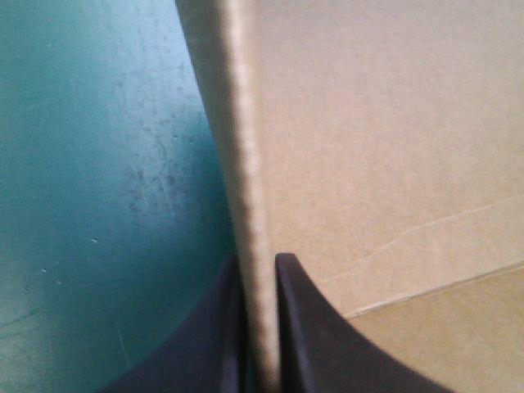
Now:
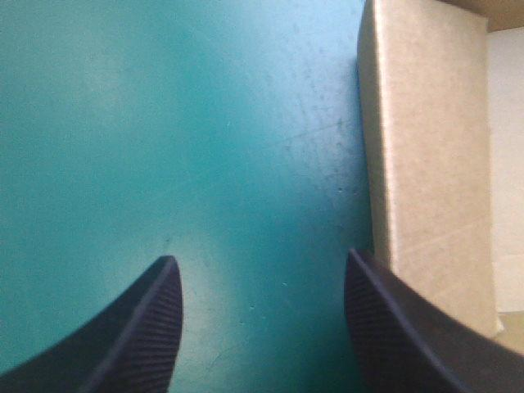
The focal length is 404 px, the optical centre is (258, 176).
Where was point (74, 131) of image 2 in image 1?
out of view
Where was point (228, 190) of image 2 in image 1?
[36, 122]
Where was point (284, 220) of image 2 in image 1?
[106, 165]
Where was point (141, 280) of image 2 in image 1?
on the gripper
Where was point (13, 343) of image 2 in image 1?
out of view
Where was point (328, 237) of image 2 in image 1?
[156, 187]
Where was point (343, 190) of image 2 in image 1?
[178, 138]
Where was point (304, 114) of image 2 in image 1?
[143, 50]
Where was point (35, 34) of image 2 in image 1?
out of view
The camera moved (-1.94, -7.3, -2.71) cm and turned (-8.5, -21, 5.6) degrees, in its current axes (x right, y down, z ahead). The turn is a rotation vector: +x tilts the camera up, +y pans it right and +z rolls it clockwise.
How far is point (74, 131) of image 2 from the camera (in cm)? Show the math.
In image 1: out of view, so can't triangulate
Depth ≈ 31.6 cm
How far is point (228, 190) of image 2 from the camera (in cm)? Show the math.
In image 1: (36, 122)
Lens distortion: small
Without the rotation = (36, 122) rotated by (8.5, 21, -5.6) degrees = (193, 82)
Shift in y = 82 - 190 = -108 px
Pixels from centre = 82 - 176 = -94 px
Depth = (focal length * move down - pixels from centre * move ahead) / shift = (404 * (-7.3) - (-94) * (-2.71)) / (-108) = (-2949.2 - 254.74) / (-108) = -3203.94 / (-108) = 29.7 cm
